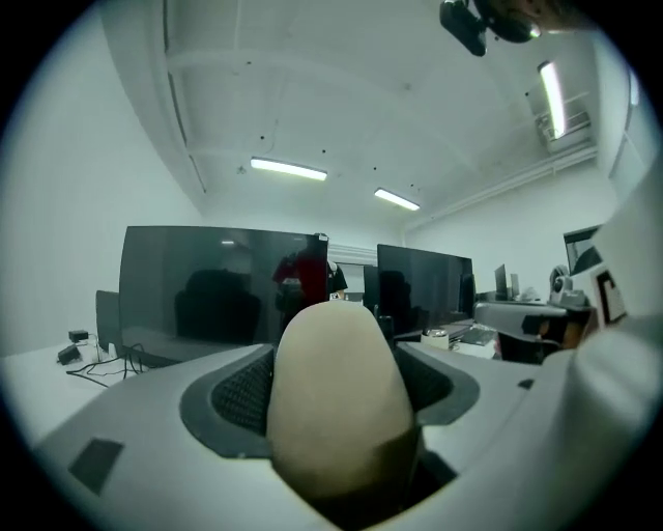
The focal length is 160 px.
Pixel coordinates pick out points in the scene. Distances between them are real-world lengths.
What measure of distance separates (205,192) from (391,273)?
14.018 ft

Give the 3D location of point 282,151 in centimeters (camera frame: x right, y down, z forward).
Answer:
(-89.9, -204.5, 238.5)

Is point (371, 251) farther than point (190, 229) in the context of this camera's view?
Yes

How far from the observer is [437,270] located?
55.5 centimetres

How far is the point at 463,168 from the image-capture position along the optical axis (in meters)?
2.360

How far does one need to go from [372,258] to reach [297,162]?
2.875 metres

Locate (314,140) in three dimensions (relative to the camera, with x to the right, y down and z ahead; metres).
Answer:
(-0.298, -2.086, 2.196)

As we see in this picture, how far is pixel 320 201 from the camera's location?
3742 mm

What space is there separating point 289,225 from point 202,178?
91.03 inches

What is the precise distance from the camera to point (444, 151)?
211.9 centimetres

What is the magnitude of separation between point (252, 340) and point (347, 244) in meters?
3.628

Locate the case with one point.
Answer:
[338,398]

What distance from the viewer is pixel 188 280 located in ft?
0.966

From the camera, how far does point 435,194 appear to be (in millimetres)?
3304

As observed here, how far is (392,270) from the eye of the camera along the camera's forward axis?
48.5 cm

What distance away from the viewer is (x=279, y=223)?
11.014ft

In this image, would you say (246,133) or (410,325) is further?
(246,133)

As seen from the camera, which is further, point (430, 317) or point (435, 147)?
point (435, 147)
